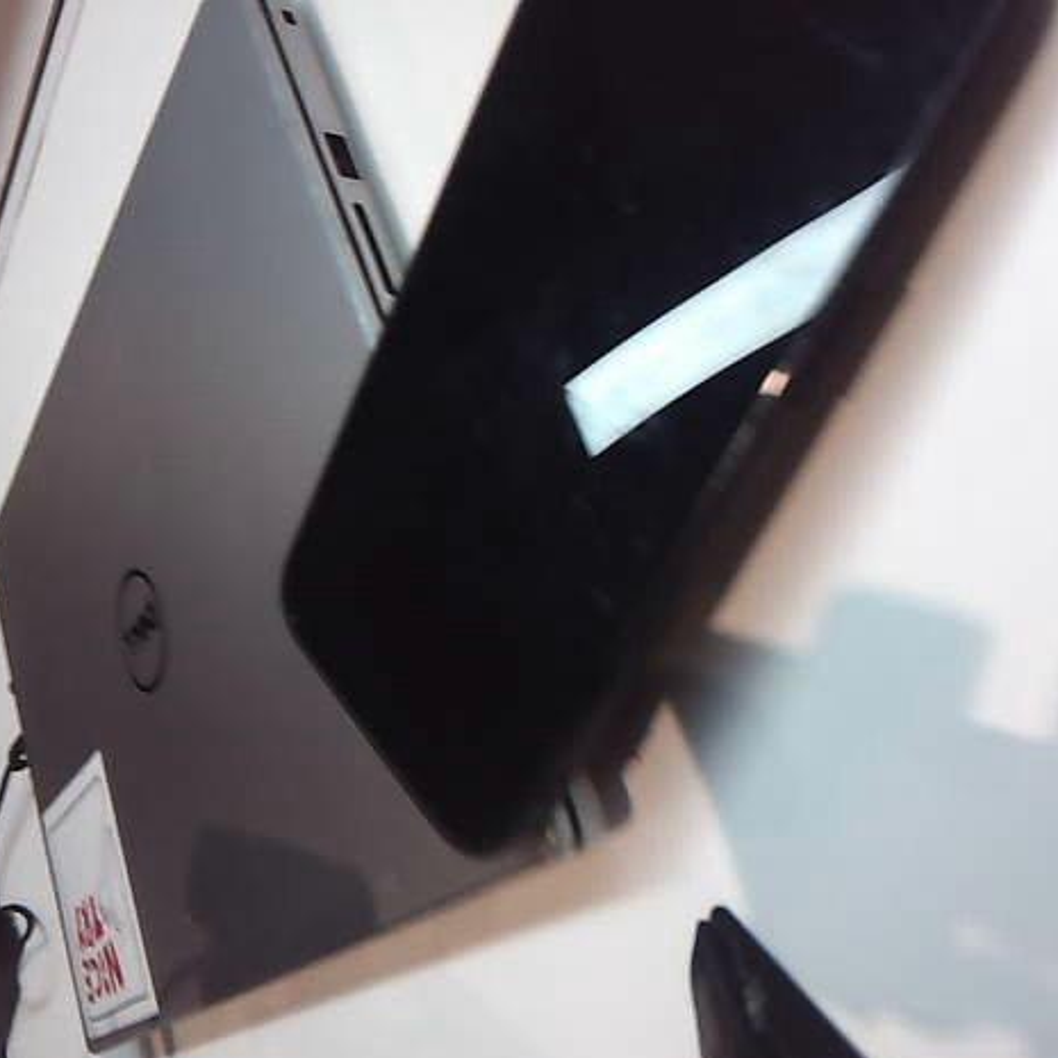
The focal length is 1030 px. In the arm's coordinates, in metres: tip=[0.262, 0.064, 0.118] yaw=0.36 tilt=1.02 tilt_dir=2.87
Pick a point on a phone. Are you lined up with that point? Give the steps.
Phone: at (629, 387)
Going straight down, the gripper lands at: (904, 803)
Error right in the image ≈ -0.035 m
Error up in the image ≈ 0.061 m
Image right, in the arm's axes = (cos(yaw), sin(yaw)) = (cos(0.36), sin(0.36)) = (0.936, 0.352)
Image up, in the arm's axes = (-sin(yaw), cos(yaw)) = (-0.352, 0.936)
Move = error right * image right + error up * image up = -0.035 * (0.936, 0.352) + 0.061 * (-0.352, 0.936) = (-0.054, 0.045) m
Goal = tip + move = (0.262, 0.064) + (-0.054, 0.045) = (0.208, 0.109) m
Length of the move = sqrt((-0.054)^2 + 0.045^2) = 0.070 m
Lined up (within 0.02 m)? 0.070 >= 0.02, so no
